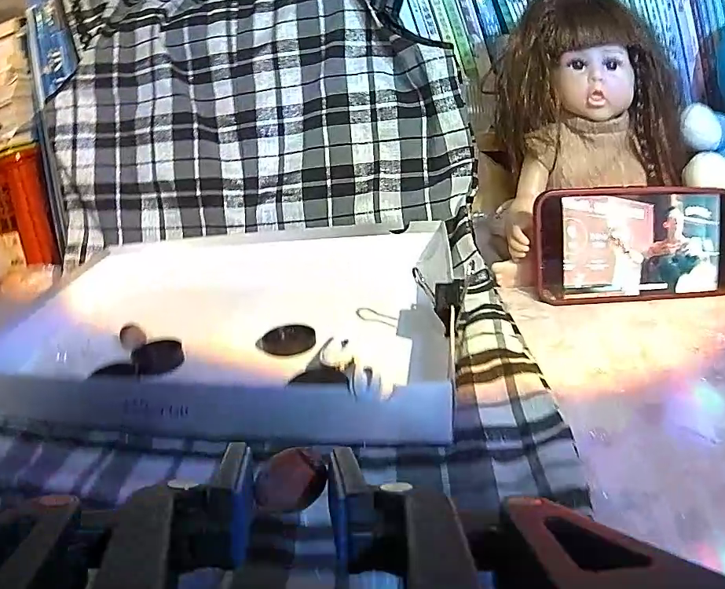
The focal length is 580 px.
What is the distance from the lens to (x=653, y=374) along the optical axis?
0.300 meters

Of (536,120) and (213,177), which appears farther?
(213,177)

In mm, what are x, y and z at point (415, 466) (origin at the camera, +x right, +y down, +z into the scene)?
(25, 76, 255)

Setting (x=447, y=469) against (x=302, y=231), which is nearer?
(x=447, y=469)

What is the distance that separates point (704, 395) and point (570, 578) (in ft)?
0.877

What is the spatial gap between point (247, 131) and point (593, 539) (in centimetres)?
47.4

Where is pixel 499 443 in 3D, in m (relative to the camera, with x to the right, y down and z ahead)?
(0.065, 0.068, 0.263)

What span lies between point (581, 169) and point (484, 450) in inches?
10.72

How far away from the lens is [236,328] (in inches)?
15.50

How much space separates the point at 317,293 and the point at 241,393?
0.171 m

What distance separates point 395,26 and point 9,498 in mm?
435

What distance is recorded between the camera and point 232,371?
34.2cm

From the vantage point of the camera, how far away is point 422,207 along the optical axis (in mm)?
466

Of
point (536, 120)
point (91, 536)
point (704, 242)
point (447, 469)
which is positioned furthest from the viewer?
point (536, 120)

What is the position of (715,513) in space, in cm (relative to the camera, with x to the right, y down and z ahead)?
(15.2, 8.8, 20.2)

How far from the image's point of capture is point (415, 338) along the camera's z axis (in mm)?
354

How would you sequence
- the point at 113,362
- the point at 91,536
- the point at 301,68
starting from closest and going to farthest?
1. the point at 91,536
2. the point at 113,362
3. the point at 301,68

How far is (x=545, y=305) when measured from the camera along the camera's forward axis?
1.296 ft

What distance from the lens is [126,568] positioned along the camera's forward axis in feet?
0.208

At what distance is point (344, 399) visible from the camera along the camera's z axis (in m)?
0.263

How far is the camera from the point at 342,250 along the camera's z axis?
46.7cm

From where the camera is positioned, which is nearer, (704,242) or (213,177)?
(704,242)

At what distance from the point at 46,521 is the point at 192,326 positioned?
13.39 inches
